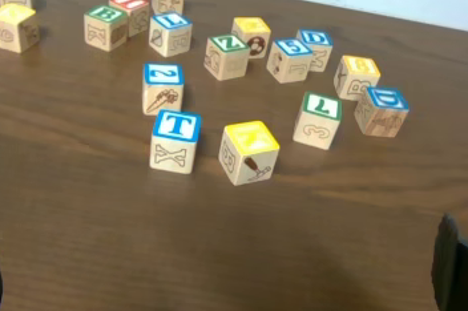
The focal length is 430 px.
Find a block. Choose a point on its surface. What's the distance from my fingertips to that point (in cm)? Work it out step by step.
Where the fingertips would meet: pixel (211, 283), depth ≈ 9.5 cm
Block: pixel (247, 146), depth ≈ 28.4 cm
Forward = object depth - fingertip depth = 28.4 - 9.5 = 18.9 cm
Right of the fingertips ≈ 2.3 cm
Down from the fingertips ≈ -2.1 cm
Straight-line distance = √(forward² + right² + down²) = √(18.9² + 2.3² + (-2.1)²) = 19.2 cm
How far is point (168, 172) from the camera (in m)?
0.297
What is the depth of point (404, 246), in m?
0.276
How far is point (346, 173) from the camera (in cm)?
32.1
